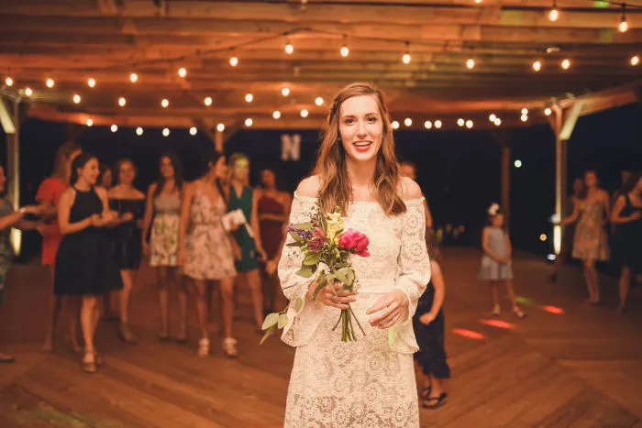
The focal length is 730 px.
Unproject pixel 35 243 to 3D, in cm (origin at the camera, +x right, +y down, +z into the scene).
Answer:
(-558, 57, 1427)

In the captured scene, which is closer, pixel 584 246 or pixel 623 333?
pixel 623 333

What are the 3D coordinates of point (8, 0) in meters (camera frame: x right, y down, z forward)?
(-2.58, -1.77, 6.04)

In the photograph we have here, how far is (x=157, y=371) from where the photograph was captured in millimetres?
5285

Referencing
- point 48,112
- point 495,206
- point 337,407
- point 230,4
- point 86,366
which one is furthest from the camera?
point 48,112

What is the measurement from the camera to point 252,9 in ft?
20.7

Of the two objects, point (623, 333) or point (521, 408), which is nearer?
point (521, 408)

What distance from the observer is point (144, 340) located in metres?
6.32

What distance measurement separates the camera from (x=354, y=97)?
2162 mm

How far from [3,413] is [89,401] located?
1.64ft

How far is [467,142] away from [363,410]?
24.2 meters

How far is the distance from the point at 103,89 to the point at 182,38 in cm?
419

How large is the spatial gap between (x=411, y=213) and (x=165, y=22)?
17.1 feet

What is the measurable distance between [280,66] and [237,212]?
354 centimetres

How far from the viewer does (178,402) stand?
4.58 meters

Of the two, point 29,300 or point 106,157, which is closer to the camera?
point 29,300

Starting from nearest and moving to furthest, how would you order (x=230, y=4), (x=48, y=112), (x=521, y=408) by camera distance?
(x=521, y=408)
(x=230, y=4)
(x=48, y=112)

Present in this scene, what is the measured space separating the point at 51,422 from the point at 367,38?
4.47m

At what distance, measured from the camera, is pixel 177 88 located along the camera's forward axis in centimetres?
1095

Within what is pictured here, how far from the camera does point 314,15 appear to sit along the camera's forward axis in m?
6.32

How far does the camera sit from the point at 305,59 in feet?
27.0

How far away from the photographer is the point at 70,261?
5285mm

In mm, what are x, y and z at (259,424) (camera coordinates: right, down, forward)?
(-352, 1198, 4152)
